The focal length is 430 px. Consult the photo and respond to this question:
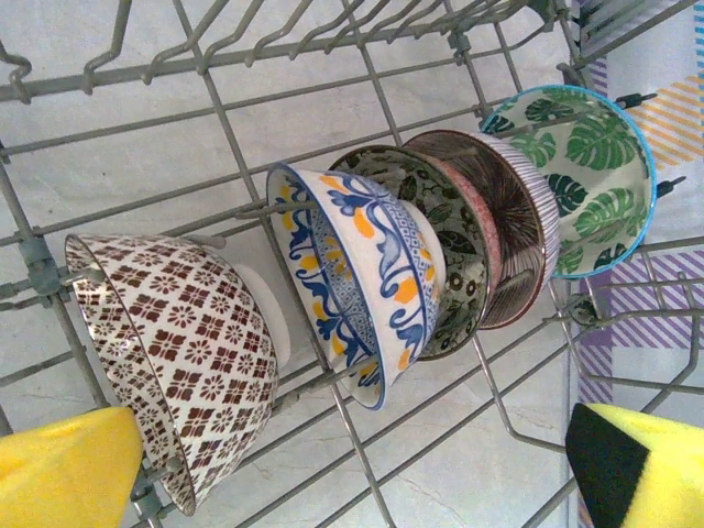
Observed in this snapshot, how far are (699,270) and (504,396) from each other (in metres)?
0.21

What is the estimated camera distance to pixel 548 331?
1.247 ft

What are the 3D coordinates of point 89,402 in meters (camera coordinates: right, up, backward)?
(-0.136, -0.072, -0.226)

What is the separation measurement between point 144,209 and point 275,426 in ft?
0.50

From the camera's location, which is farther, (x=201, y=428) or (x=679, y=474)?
(x=201, y=428)

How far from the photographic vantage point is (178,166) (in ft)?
0.86

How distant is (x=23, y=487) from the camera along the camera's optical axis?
0.204 ft

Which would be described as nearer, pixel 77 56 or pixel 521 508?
pixel 77 56

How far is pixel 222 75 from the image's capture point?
0.28m

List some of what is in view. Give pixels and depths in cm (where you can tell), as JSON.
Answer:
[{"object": "green-leaf bowl", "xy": [583, 176], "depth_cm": 29.8}, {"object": "dark floral bowl", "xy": [446, 248]}, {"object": "lattice bowl", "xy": [176, 352], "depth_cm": 13.0}, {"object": "blue-and-yellow bowl", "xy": [358, 275], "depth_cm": 15.2}, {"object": "red striped bowl", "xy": [501, 220], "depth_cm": 20.9}]

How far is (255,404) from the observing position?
154mm

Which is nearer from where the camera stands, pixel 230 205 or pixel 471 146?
pixel 471 146

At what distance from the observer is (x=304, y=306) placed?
265 mm

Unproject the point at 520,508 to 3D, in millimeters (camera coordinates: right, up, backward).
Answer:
(138, -194, -341)

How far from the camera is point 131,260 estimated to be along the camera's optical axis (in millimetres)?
140

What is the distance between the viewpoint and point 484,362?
13.37 inches

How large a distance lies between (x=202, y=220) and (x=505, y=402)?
0.27 metres

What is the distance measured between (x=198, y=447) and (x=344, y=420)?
0.14 m
